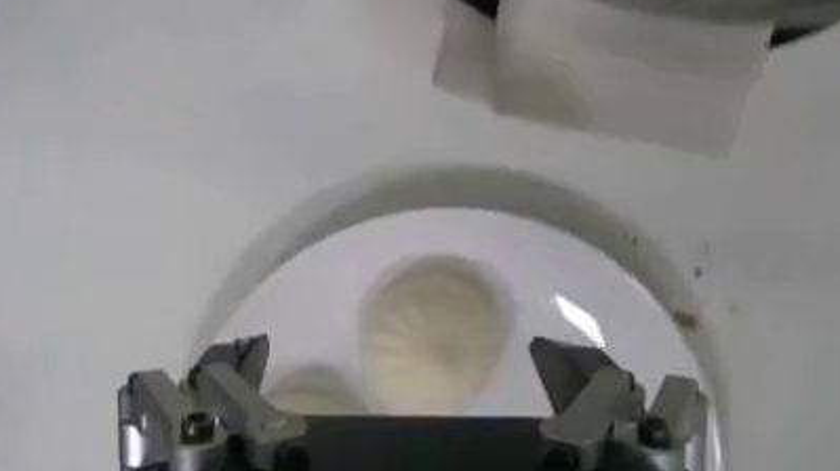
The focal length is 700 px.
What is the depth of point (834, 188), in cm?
41.4
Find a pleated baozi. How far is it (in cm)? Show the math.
Position in the image: (432, 331)
Edge pixels: (358, 334), (506, 334)
Span in the image = 506 − 358 = 148 px
Actual span ≈ 8.5 cm
Depth = focal length × actual span / span in the image = 700 × 8.5 / 148 = 40.2 cm
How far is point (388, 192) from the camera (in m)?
0.412
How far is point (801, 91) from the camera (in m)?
0.414
